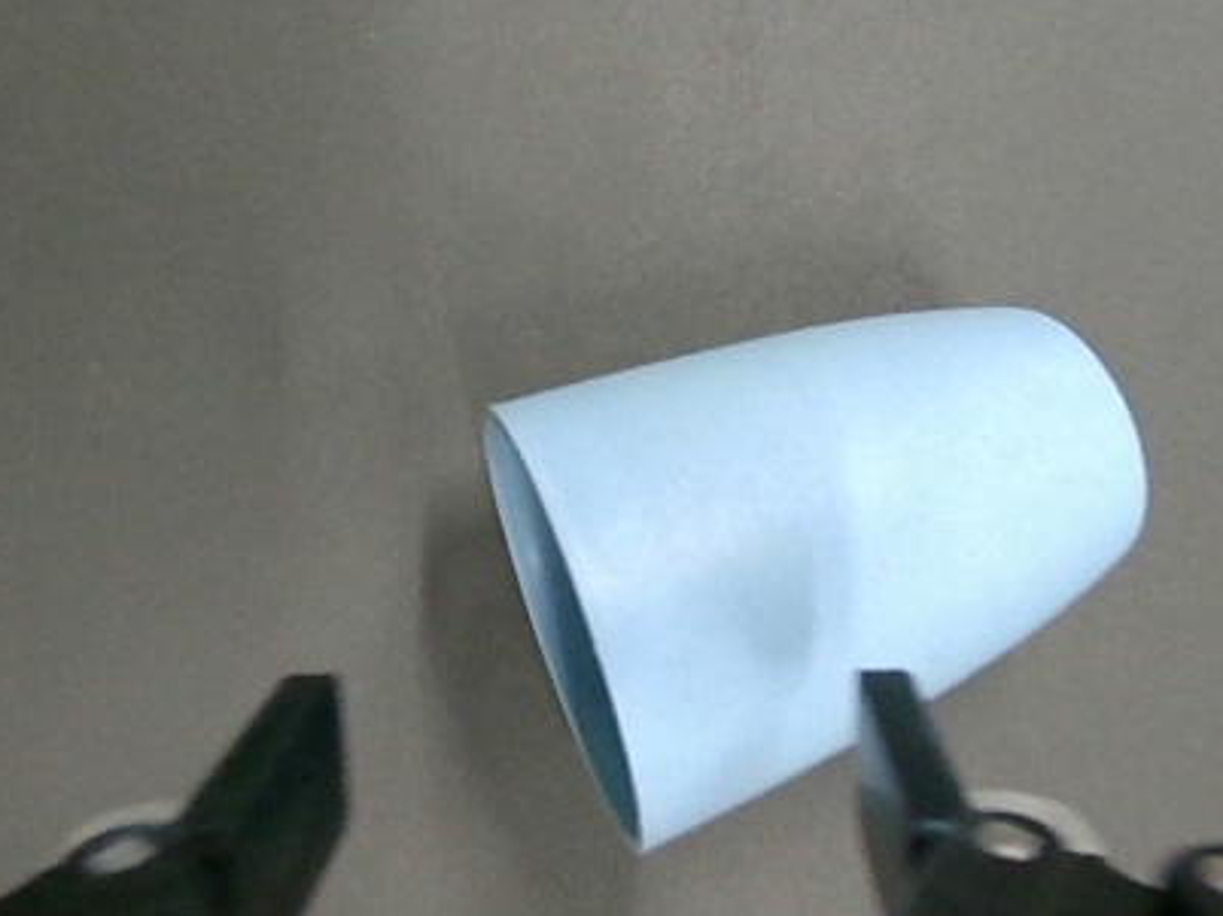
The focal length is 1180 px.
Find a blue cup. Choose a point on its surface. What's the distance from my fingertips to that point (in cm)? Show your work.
Where the fingertips would meet: pixel (601, 772), depth ≈ 16.4 cm
Blue cup: pixel (743, 524), depth ≈ 16.4 cm
Forward = object depth − fingertip depth = 16.4 − 16.4 = 0.0 cm
Right of the fingertips ≈ 2.0 cm
Down from the fingertips ≈ -3.5 cm
Total distance = √(forward² + right² + down²) = √(0.0² + 2.0² + (-3.5)²) = 4.0 cm
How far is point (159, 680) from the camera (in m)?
0.231
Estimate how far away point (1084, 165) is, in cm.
28.1
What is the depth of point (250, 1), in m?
0.259
